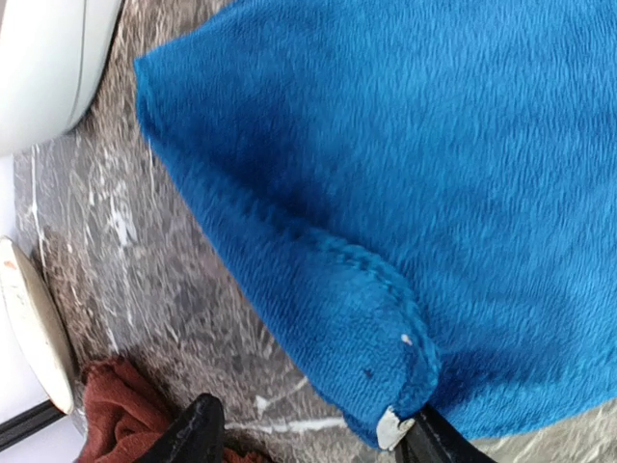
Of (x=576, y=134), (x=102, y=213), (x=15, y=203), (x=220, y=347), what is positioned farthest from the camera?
(x=15, y=203)

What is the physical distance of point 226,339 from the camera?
0.131 metres

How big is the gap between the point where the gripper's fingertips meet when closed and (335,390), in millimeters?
10

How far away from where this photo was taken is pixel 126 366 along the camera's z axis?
0.165 meters

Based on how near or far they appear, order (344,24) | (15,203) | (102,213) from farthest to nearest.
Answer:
1. (15,203)
2. (102,213)
3. (344,24)

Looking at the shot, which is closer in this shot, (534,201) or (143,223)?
(534,201)

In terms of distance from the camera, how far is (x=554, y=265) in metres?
0.068

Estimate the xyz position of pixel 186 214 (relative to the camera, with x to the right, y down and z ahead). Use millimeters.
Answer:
(-46, -7, 127)

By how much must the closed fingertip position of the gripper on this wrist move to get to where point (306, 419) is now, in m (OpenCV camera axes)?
(0.000, 0.022, 0.028)

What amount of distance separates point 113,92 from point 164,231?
7.9cm

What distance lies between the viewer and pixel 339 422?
0.112 meters

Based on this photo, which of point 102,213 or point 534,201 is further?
point 102,213

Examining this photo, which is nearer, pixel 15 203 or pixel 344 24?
pixel 344 24

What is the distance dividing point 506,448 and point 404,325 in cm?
6.5

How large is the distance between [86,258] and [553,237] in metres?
0.236

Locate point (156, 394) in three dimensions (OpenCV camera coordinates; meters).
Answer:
(-0.087, 0.098, 0.171)

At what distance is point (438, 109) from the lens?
0.251ft

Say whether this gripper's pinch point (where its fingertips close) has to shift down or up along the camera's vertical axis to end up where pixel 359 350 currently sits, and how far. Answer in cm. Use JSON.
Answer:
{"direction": "up", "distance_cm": 2.0}

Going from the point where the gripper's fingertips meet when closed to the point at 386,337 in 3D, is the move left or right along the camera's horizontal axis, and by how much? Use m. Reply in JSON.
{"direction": "right", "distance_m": 0.021}

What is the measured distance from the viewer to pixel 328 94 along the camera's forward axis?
9.0 centimetres

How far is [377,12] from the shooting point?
0.251 feet

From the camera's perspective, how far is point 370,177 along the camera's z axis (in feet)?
0.292

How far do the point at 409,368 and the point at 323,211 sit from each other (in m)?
0.052

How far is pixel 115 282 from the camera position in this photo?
169 mm

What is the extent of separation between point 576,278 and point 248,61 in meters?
0.118

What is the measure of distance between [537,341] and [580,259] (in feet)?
0.083

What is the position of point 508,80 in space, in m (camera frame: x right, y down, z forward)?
(0.053, -0.039, 0.067)
